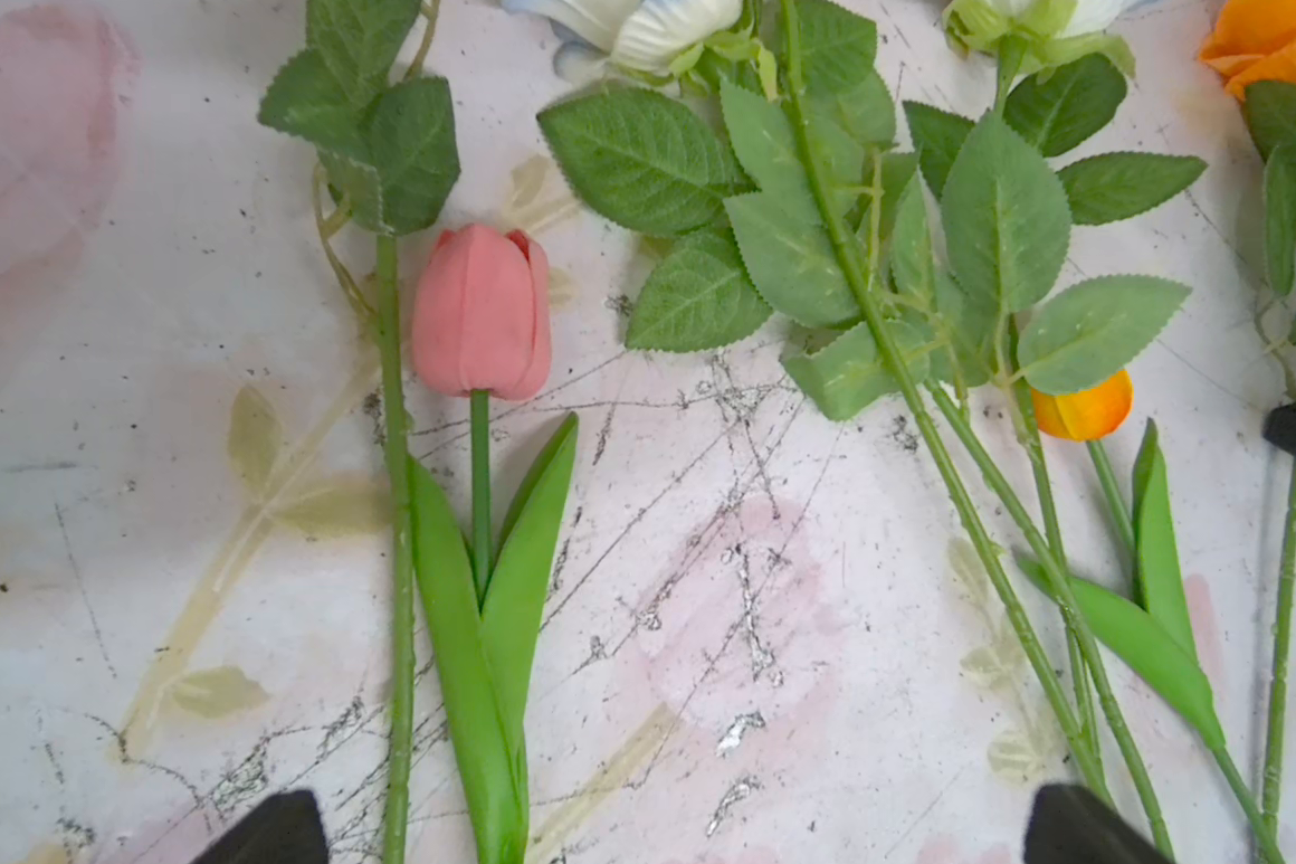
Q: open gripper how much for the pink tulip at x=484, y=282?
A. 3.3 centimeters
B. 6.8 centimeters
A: A
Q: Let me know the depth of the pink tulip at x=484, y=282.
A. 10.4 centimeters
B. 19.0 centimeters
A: B
